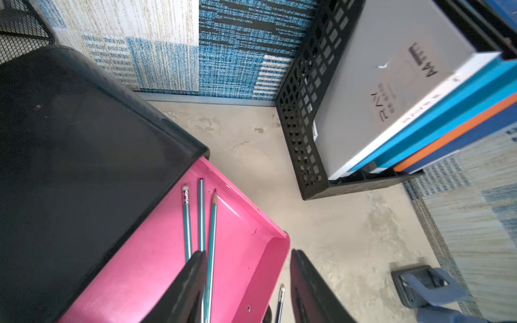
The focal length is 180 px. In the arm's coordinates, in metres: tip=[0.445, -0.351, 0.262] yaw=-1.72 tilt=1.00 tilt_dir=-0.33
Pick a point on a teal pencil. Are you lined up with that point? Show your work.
Teal pencil: pixel (214, 202)
Going straight down, the gripper lands at: (222, 262)
Gap right in the image ≈ -0.016 m
Gap up in the image ≈ 0.057 m
Image right, in the arm's axes = (cos(yaw), sin(yaw)) = (cos(-1.72), sin(-1.72)) = (-0.149, -0.989)
Image up, in the arm's axes = (-sin(yaw), cos(yaw)) = (0.989, -0.149)
Move = gap right * image right + gap up * image up = -0.016 * (-0.149, -0.989) + 0.057 * (0.989, -0.149) = (0.059, 0.007) m
Target = tip + move = (0.445, -0.351) + (0.059, 0.007) = (0.504, -0.344) m
Distance to move = sqrt(0.059^2 + 0.007^2) = 0.059 m
Lined up (within 0.02 m)? 0.059 >= 0.02, so no
